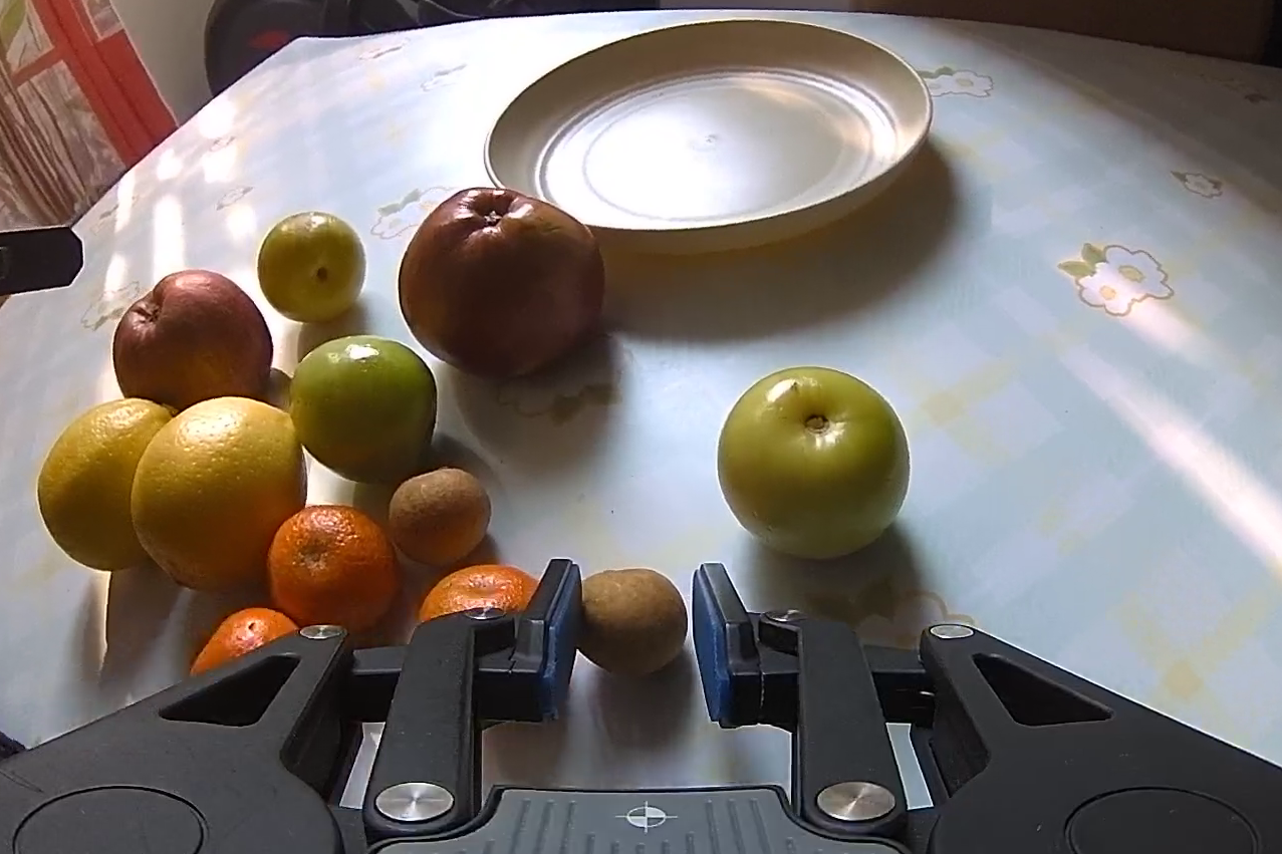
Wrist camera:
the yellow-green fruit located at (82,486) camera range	7.6 in
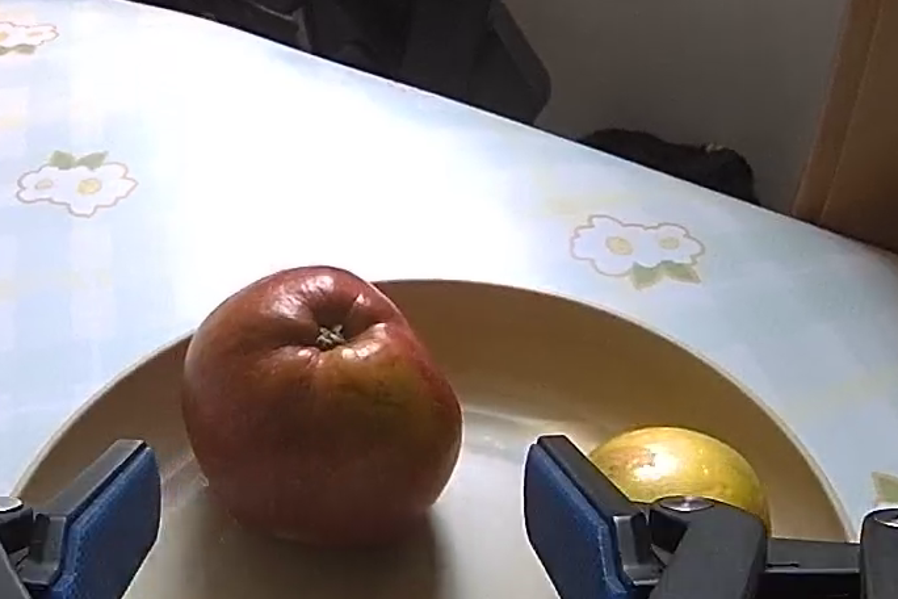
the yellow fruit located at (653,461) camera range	7.3 in
